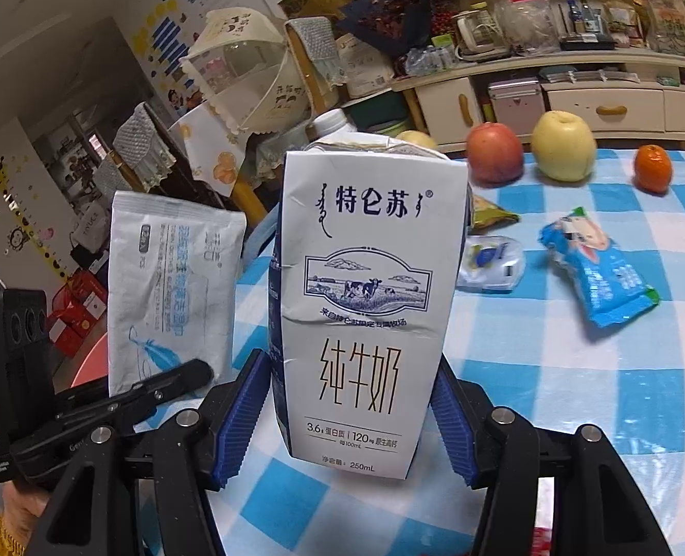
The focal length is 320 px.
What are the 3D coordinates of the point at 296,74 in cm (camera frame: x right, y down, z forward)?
(-20.1, -86.0, 113.2)

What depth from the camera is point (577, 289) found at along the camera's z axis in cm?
17.5

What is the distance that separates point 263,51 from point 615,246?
5.822 ft

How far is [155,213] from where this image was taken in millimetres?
166

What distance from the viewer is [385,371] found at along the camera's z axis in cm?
10.2

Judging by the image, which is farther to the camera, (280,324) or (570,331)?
(570,331)

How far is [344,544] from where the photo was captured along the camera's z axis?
14.1 centimetres

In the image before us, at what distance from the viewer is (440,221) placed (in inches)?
3.35

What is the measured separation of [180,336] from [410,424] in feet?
0.49

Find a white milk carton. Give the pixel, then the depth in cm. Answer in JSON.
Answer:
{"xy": [363, 295], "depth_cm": 9.5}

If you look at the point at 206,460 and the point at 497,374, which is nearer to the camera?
the point at 206,460

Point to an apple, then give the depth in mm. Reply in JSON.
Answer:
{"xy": [494, 151], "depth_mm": 301}

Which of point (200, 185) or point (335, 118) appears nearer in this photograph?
point (335, 118)

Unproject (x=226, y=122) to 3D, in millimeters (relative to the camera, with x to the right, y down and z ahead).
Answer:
(-500, -663, 1174)

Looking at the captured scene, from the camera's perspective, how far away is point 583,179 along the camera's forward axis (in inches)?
10.52

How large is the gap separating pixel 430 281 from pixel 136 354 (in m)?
0.18

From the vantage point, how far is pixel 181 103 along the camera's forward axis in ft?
6.95

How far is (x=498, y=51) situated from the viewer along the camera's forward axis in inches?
35.27

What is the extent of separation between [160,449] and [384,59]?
1.58 meters
